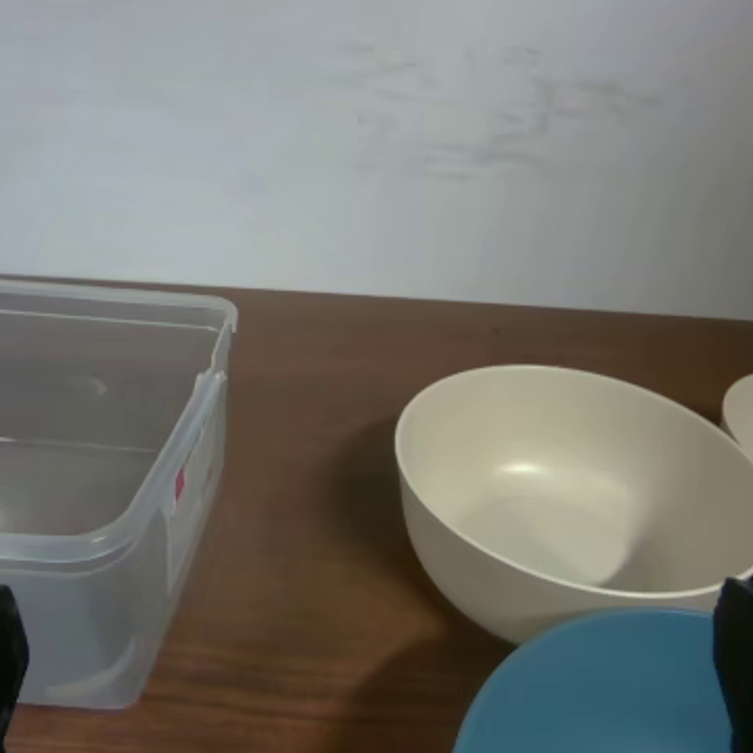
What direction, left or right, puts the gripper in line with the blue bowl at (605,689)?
right
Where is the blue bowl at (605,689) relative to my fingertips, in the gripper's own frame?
9.0 centimetres right, 13.0 centimetres down, 10.0 centimetres forward
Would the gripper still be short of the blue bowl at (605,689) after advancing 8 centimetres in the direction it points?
yes
